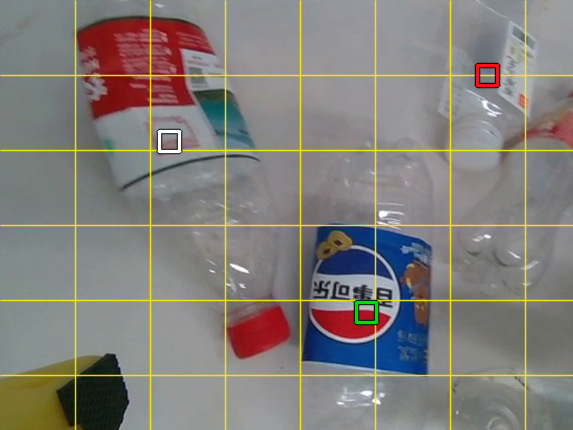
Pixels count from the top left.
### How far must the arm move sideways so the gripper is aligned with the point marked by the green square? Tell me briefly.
Looks like 8 mm to the right.

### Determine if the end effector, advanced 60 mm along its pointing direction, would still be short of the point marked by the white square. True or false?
True

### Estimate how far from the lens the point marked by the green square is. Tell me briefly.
Close to 254 mm.

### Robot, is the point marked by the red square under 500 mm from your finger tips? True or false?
True

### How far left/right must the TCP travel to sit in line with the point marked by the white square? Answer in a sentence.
It's 92 mm to the left.

